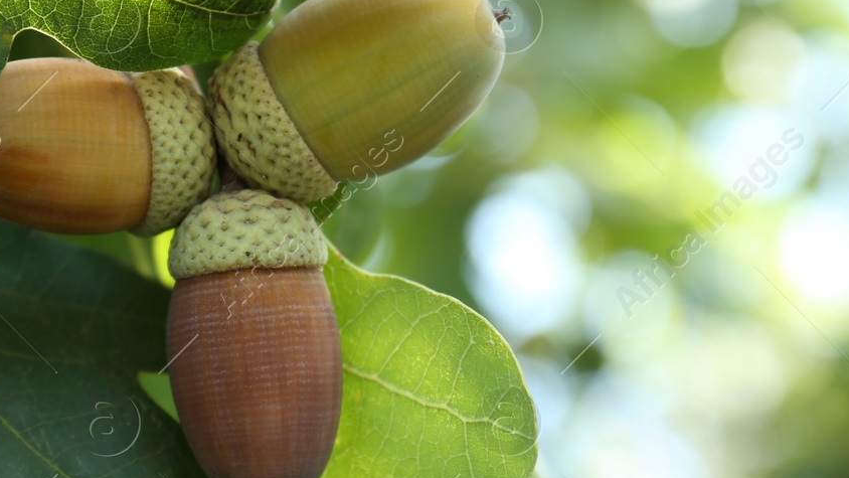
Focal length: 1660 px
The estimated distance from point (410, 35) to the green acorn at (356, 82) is 0.3 inches.
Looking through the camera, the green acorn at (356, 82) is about 6.3 inches away.
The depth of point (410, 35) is 6.3 inches.
